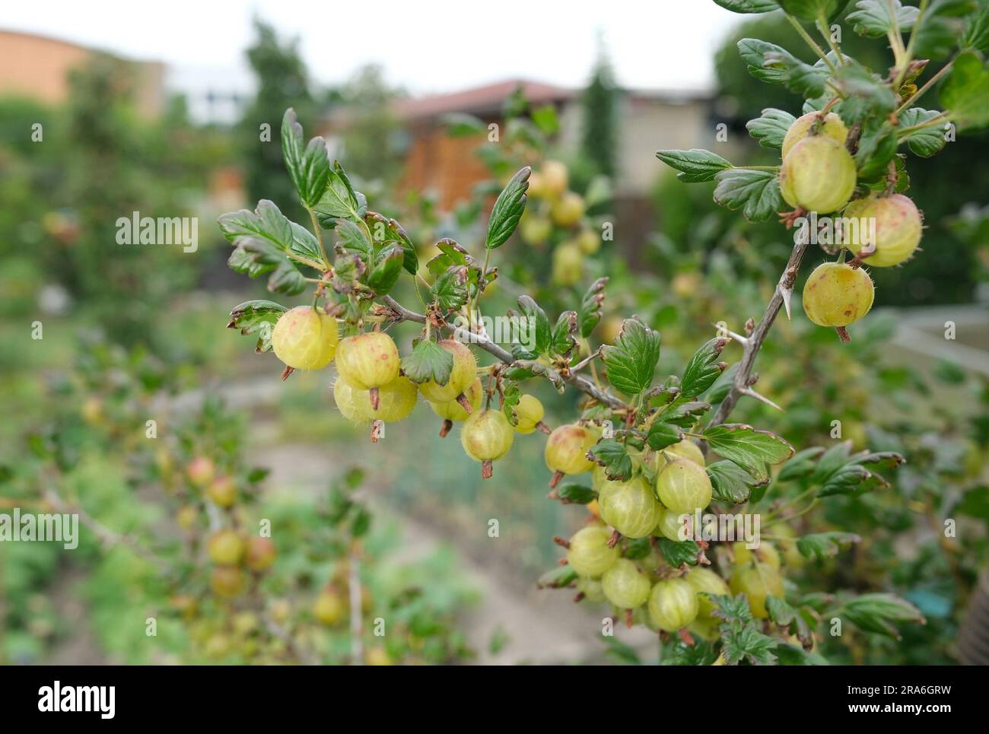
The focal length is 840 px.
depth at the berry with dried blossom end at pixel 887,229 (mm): 201
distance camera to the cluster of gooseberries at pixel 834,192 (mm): 196
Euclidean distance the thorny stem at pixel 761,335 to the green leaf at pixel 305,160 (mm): 128
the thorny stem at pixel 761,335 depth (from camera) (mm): 228
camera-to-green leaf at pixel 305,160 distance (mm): 211
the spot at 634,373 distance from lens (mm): 234
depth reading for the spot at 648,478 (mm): 230
